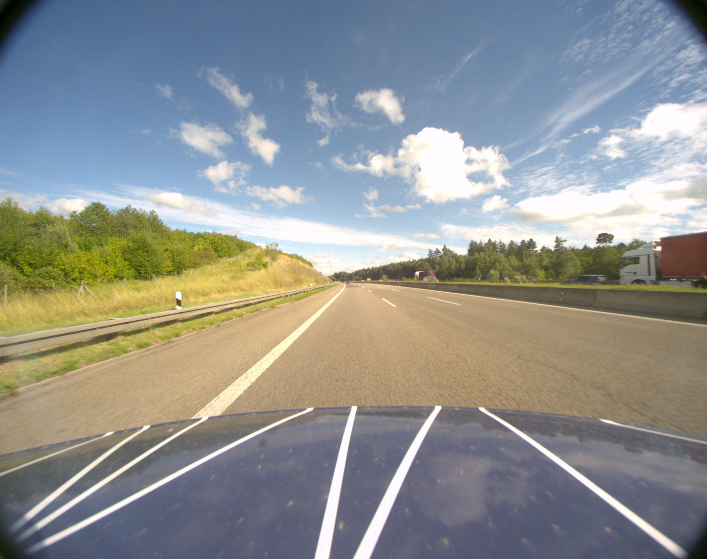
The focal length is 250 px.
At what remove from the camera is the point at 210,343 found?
7107 mm

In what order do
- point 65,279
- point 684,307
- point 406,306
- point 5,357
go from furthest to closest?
point 65,279, point 406,306, point 684,307, point 5,357

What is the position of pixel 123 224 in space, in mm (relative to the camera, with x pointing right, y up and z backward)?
(-48810, 12191, -52303)

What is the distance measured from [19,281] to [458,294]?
3188 cm

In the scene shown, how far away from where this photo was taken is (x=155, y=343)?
6.61 metres

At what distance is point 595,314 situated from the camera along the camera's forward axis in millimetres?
9661

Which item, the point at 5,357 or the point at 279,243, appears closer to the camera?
the point at 5,357

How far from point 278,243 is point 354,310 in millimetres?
34118

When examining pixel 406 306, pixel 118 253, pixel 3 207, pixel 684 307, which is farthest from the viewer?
pixel 3 207

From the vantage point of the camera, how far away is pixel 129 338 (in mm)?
6825

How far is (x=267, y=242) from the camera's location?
6714 centimetres

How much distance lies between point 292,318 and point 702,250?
25369 millimetres

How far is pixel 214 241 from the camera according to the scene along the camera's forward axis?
52.7m

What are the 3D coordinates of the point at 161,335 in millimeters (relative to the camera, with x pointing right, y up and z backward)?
(-5706, -1551, -7309)

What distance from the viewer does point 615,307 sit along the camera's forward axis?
10078 millimetres

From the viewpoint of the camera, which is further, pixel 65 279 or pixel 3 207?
pixel 3 207

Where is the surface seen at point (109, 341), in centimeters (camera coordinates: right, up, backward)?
(-597, -143, -604)

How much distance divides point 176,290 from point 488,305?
1771cm

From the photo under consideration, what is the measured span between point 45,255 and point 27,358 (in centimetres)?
2437

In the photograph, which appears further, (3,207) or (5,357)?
(3,207)

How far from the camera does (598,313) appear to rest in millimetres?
9779

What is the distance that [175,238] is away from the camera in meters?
43.4

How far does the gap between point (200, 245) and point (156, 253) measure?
72.1ft
